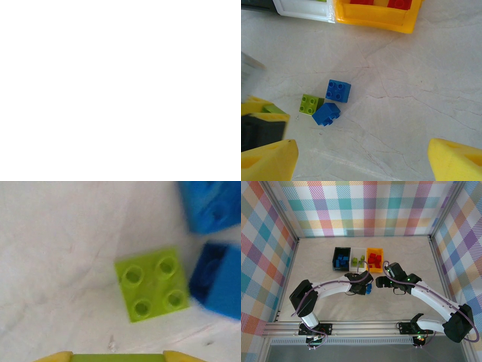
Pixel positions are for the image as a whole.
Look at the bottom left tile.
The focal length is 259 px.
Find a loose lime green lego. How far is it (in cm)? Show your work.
Position in the image: (152, 283)
Edges: (122, 292), (185, 275)
Size in pixels = √((185 - 122)² + (292 - 275)²) = 65 px
Actual size ≈ 3.1 cm
Distance from the camera = focal length · actual size / size in pixels = 259 · 3.1 / 65 = 12.4 cm
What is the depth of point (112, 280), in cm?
14.3
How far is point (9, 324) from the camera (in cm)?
14.7
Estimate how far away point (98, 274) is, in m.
0.143
